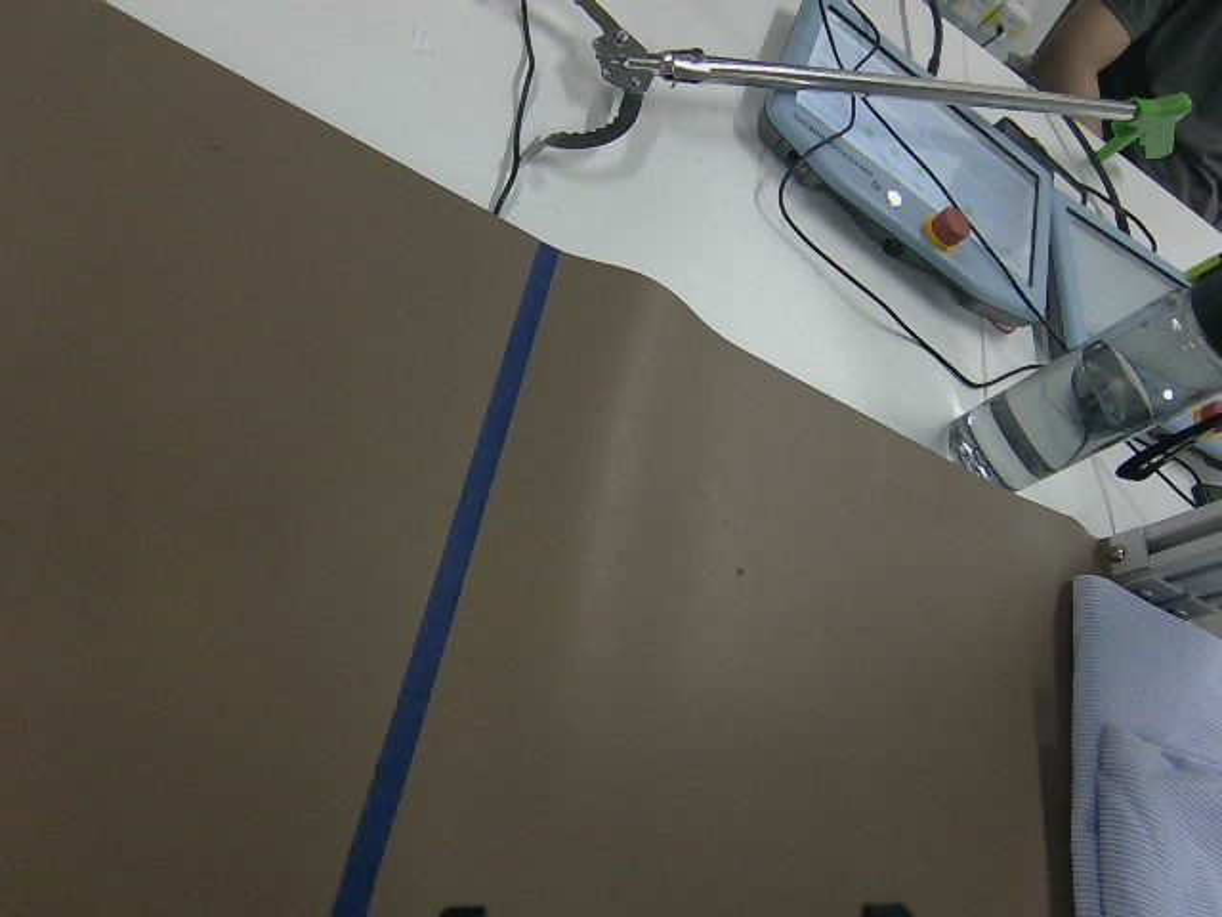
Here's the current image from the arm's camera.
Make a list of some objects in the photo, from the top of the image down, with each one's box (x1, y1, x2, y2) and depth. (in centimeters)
- metal clamp arm: [628, 50, 1138, 120], 62.2 cm
- blue tape strip: [332, 245, 559, 917], 28.4 cm
- clear water bottle: [949, 273, 1222, 489], 53.9 cm
- striped blue cloth: [1071, 577, 1222, 917], 43.6 cm

